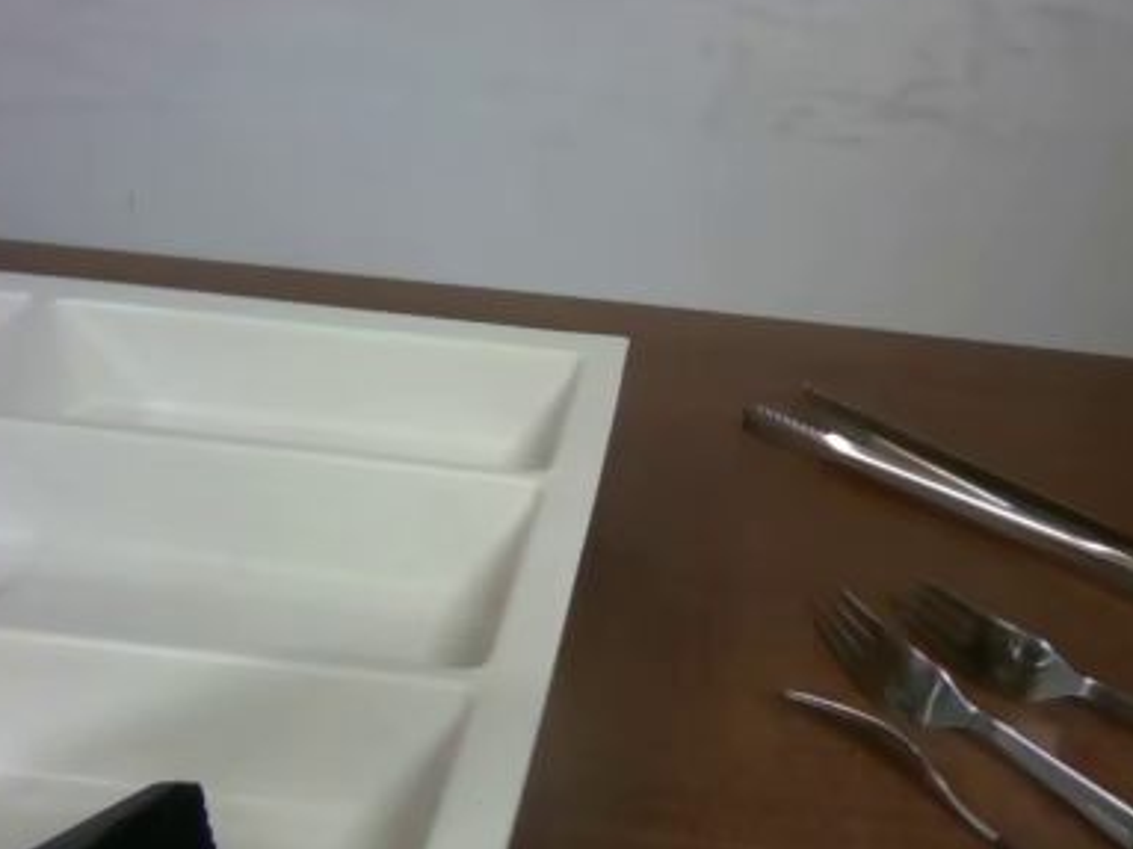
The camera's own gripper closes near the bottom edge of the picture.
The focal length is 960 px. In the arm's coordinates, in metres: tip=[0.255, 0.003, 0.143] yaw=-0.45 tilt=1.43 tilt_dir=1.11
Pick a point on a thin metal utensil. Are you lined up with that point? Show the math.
Thin metal utensil: pixel (859, 720)
Spot straight below the gripper: below the image
Offset right in the image ≈ 0.080 m
Offset up in the image ≈ 0.168 m
Image right, in the arm's axes = (cos(yaw), sin(yaw)) = (cos(-0.45), sin(-0.45)) = (0.900, -0.435)
Image up, in the arm's axes = (-sin(yaw), cos(yaw)) = (0.435, 0.900)
Move = offset right × image right + offset up × image up = 0.080 × (0.900, -0.435) + 0.168 × (0.435, 0.900) = (0.145, 0.116) m
Target = tip + move = (0.255, 0.003) + (0.145, 0.116) = (0.400, 0.119) m
Distance to move = √(0.145² + 0.116²) = 0.186 m
Lined up (within 0.02 m)? 0.186 ≥ 0.02, so no
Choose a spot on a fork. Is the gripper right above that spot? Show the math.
Fork: pixel (1004, 658)
Spot straight below the gripper: below the image
Offset right in the image ≈ 0.135 m
Offset up in the image ≈ 0.196 m
Image right, in the arm's axes = (cos(yaw), sin(yaw)) = (cos(-0.45), sin(-0.45)) = (0.900, -0.435)
Image up, in the arm's axes = (-sin(yaw), cos(yaw)) = (0.435, 0.900)
Move = offset right × image right + offset up × image up = 0.135 × (0.900, -0.435) + 0.196 × (0.435, 0.900) = (0.207, 0.118) m
Target = tip + move = (0.255, 0.003) + (0.207, 0.118) = (0.462, 0.121) m
Distance to move = √(0.207² + 0.118²) = 0.238 m
Lined up (within 0.02 m)? 0.238 ≥ 0.02, so no
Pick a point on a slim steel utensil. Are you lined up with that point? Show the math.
Slim steel utensil: pixel (832, 430)
Spot straight below the gripper: below the image
Offset right in the image ≈ 0.096 m
Offset up in the image ≈ 0.356 m
Image right, in the arm's axes = (cos(yaw), sin(yaw)) = (cos(-0.45), sin(-0.45)) = (0.900, -0.435)
Image up, in the arm's axes = (-sin(yaw), cos(yaw)) = (0.435, 0.900)
Move = offset right × image right + offset up × image up = 0.096 × (0.900, -0.435) + 0.356 × (0.435, 0.900) = (0.241, 0.279) m
Target = tip + move = (0.255, 0.003) + (0.241, 0.279) = (0.496, 0.282) m
Distance to move = √(0.241² + 0.279²) = 0.369 m
Lined up (within 0.02 m)? 0.369 ≥ 0.02, so no
